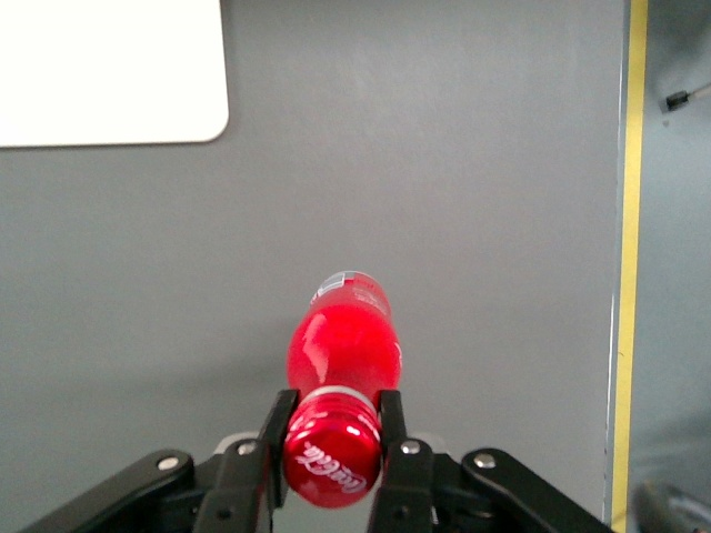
Find the depth of the beige tray seen at x=106, y=67. Answer in a sentence.
The beige tray seen at x=106, y=67 sits 49.1 cm from the camera.

Work out how far the spot at x=188, y=281 is from the camera's viewpoint. Answer in a sentence.
In camera coordinates, the spot at x=188, y=281 has a depth of 53.2 cm.

What is the true 3D distance from the beige tray seen at x=106, y=67 to the spot at x=37, y=147? Answer in a sentence.
The distance from the beige tray seen at x=106, y=67 to the spot at x=37, y=147 is 12.3 cm.

Please identify which of the spot at x=417, y=486 and the spot at x=198, y=66 is nearest the camera. Answer in a sentence.
Between the spot at x=417, y=486 and the spot at x=198, y=66, the lens is nearest to the spot at x=417, y=486.

Report the depth value at the spot at x=37, y=147. Answer in a sentence.
Along the camera's viewing axis, the spot at x=37, y=147 is 49.3 cm out.

Guess how far the spot at x=86, y=358 is from the lens. Answer in a sentence.
From the lens, the spot at x=86, y=358 is about 52.8 cm away.

Tell me whether the spot at x=237, y=300 is closer to the camera than the spot at x=582, y=470.
Yes

